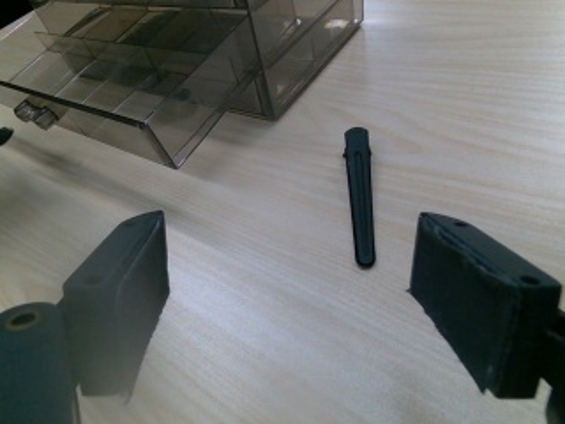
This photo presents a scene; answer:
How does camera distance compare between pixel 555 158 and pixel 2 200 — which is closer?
pixel 555 158

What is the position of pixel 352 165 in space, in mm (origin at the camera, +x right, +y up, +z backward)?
(35, 24, -199)

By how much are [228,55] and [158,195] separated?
0.089 meters

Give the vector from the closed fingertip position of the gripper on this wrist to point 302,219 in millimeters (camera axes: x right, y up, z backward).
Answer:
(9, 2, -79)

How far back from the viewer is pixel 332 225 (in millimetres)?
186

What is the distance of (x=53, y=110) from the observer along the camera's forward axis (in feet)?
0.709

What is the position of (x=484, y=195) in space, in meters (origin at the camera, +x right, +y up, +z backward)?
(0.092, 0.008, -0.182)

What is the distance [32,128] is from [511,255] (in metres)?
0.353

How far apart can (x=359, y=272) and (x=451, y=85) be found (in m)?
0.141

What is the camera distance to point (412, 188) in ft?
0.631

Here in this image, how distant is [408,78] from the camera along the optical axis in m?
0.249

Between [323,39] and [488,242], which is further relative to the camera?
[323,39]

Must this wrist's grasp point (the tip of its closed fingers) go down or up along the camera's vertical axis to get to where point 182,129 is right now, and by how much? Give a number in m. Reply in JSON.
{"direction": "up", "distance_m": 0.047}

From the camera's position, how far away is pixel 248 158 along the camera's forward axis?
22.9 cm

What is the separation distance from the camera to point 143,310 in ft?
0.259

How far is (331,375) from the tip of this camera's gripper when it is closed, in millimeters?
64

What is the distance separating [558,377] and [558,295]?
14 mm

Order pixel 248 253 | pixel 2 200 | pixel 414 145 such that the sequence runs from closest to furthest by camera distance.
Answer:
pixel 248 253, pixel 414 145, pixel 2 200

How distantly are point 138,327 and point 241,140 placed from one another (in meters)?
0.178

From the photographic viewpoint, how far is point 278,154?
226mm

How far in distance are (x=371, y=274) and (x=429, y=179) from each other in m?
0.062

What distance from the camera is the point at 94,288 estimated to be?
2.48 inches

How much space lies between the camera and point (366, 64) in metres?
0.268

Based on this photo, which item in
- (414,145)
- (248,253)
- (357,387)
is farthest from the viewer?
(414,145)

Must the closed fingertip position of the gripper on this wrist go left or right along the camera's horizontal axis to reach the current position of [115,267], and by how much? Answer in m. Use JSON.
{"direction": "left", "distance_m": 0.032}

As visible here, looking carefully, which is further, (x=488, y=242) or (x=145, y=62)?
(x=145, y=62)

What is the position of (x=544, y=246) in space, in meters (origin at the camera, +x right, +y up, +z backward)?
(0.105, -0.014, -0.161)
